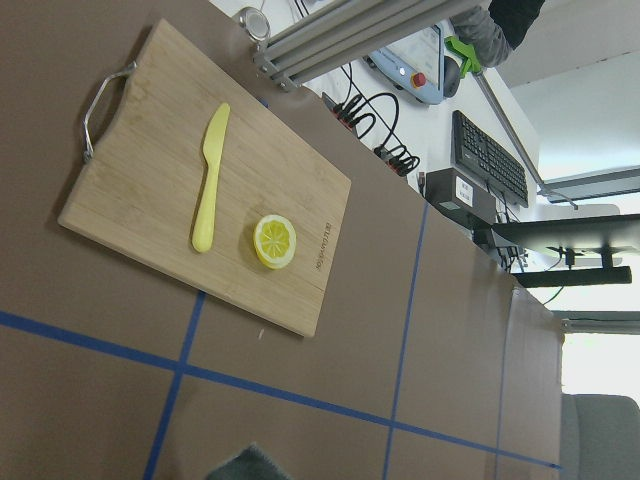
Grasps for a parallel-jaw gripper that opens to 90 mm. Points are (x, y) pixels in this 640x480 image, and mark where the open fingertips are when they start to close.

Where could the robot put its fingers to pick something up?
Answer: [[264, 208], [274, 277]]

